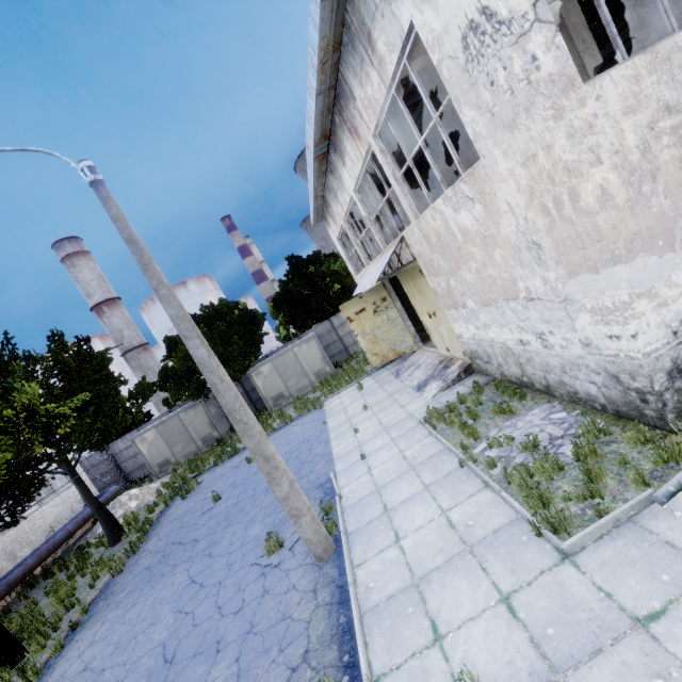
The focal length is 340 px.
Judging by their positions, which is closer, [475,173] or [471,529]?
[471,529]

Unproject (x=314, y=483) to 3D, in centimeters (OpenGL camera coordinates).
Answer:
(-80, -437, -1048)

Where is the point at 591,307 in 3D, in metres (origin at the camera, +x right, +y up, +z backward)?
(4.09, 0.55, -5.56)

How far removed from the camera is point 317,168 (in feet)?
50.0

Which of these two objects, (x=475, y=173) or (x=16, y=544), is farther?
(x=16, y=544)

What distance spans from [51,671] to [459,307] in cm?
1429

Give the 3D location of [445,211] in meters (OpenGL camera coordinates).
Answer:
(2.49, 3.07, -8.09)

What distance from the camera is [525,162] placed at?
5.25 meters

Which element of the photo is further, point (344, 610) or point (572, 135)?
point (344, 610)

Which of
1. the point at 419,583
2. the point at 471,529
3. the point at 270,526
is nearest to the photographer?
the point at 419,583

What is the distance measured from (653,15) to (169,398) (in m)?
45.9

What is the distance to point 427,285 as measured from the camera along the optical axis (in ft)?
37.9

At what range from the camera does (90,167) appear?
6266mm

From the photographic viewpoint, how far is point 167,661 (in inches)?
263

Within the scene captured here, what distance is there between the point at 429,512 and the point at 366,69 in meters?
9.89

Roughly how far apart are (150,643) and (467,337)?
439 inches

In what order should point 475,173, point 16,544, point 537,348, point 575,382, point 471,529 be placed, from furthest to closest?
1. point 16,544
2. point 537,348
3. point 575,382
4. point 475,173
5. point 471,529

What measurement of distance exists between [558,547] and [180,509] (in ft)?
49.6

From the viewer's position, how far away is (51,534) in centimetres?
1908

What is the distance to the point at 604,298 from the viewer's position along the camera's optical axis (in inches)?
206

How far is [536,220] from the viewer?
5660 mm

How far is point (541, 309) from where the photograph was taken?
22.2 feet

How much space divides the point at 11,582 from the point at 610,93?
2423cm
